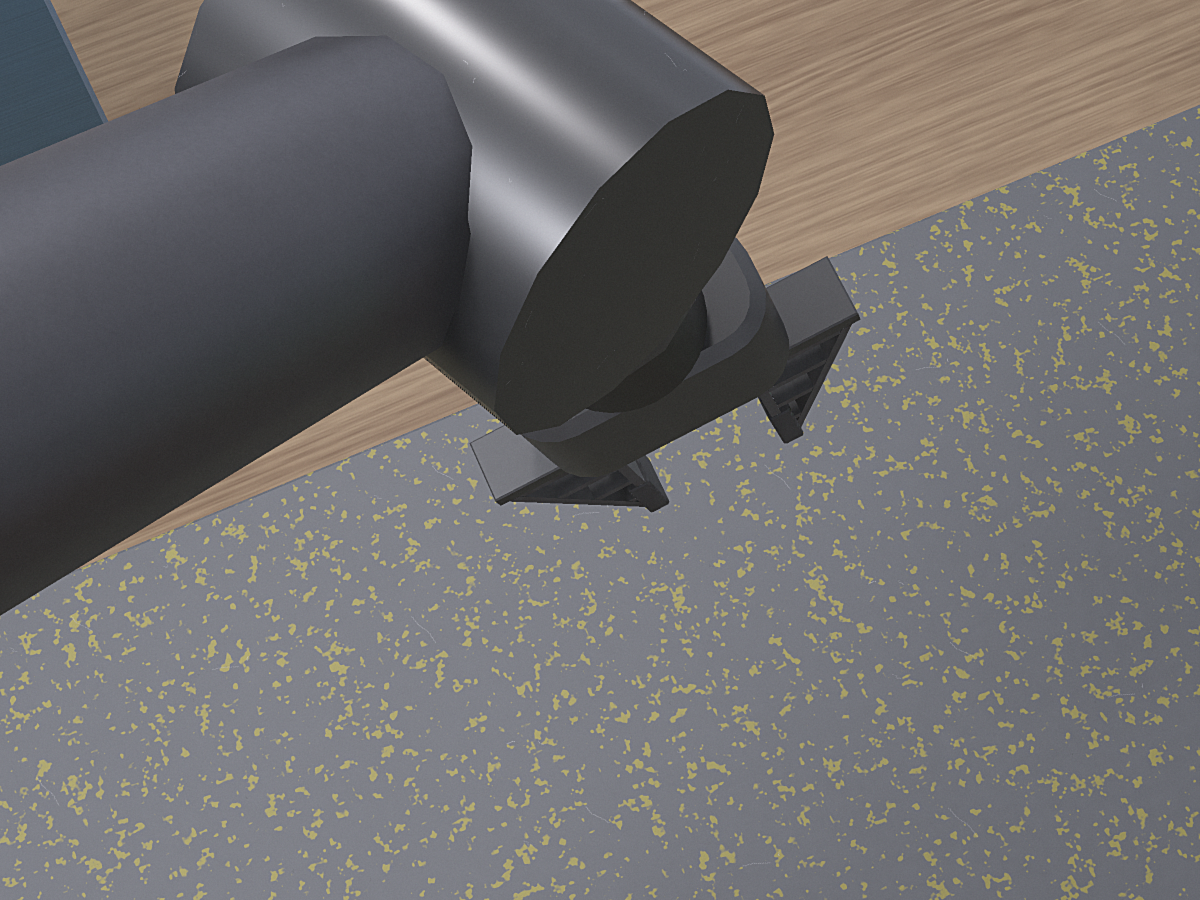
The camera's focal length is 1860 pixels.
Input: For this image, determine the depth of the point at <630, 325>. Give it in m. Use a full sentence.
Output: The range from the camera to the point at <630, 325> is 0.34 metres.
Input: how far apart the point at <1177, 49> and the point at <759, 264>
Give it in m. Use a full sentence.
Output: A string stretched from the point at <1177, 49> to the point at <759, 264> would measure 0.55 metres.
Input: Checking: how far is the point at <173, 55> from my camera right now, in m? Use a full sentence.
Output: The depth of the point at <173, 55> is 2.14 metres.
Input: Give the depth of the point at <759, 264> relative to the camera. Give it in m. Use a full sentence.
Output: The camera sees the point at <759, 264> at a depth of 2.00 metres.
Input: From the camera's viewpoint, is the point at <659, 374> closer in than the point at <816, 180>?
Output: Yep
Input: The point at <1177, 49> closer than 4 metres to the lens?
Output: Yep
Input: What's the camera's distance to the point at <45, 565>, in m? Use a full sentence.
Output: From the viewpoint of this photo, the point at <45, 565> is 0.25 metres away.
